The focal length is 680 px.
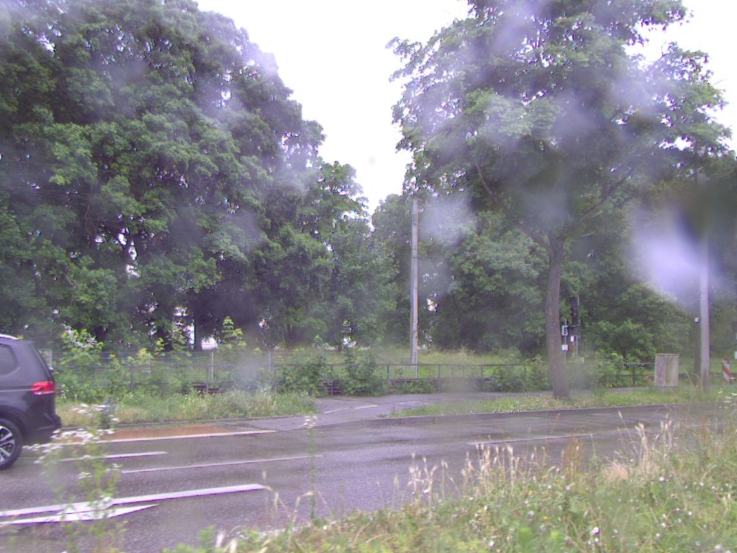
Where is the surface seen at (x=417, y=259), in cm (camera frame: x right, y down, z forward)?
(280, -97, 4168)

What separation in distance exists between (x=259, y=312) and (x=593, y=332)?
22166mm

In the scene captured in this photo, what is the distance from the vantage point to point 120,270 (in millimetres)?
27050

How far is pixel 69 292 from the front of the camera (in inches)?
1067

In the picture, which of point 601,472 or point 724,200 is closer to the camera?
point 601,472

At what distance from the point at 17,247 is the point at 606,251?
35078 millimetres

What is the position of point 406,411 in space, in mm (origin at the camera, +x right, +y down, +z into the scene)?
(801, 2843, 14926)

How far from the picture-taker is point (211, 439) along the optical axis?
44.8 feet

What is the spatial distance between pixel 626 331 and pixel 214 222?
26.5 m

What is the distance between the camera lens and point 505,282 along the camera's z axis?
39562 mm

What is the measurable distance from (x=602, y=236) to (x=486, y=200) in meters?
27.3

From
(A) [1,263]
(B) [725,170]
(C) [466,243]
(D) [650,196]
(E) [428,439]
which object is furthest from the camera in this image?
(D) [650,196]

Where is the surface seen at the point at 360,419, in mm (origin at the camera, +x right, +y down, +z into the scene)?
(-181, 2849, 13993)

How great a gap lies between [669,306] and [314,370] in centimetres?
3875

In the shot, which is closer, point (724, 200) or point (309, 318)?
point (724, 200)

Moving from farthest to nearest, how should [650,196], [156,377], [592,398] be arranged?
[650,196] > [592,398] > [156,377]

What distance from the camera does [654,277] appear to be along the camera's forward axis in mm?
48217

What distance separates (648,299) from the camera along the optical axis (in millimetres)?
43938

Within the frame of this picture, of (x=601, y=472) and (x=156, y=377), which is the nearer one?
(x=601, y=472)

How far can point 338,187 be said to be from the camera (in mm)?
60462

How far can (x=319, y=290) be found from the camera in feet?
113

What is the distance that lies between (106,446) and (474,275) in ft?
96.6

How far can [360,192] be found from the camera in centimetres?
6174
